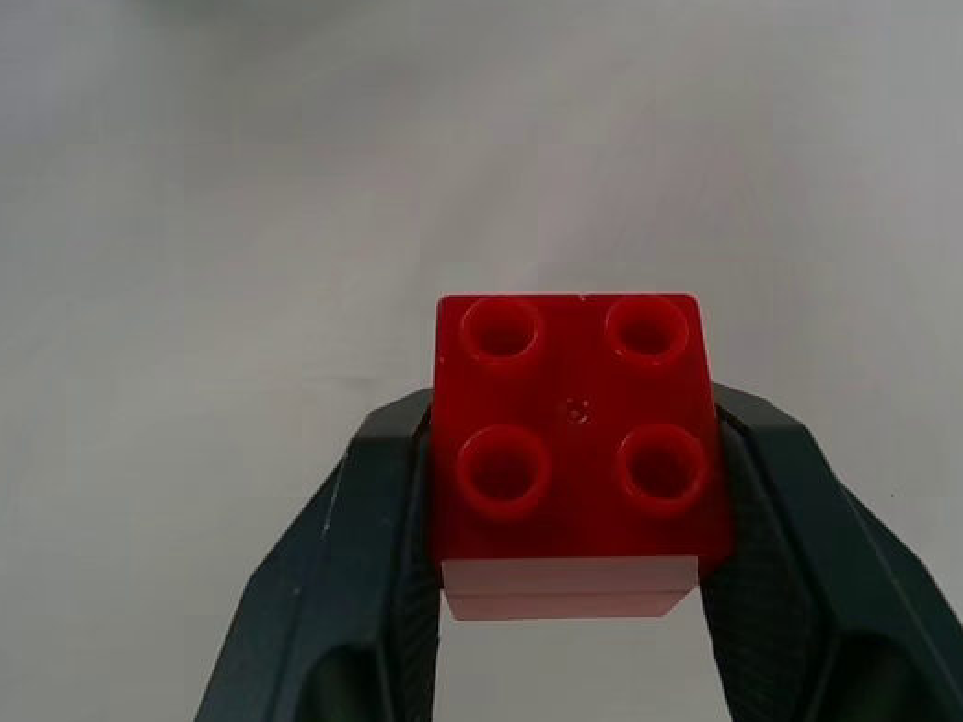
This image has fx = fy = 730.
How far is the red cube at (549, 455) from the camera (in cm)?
7.9
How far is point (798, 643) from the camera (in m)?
0.061
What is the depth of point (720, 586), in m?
0.078
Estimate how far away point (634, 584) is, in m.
0.083
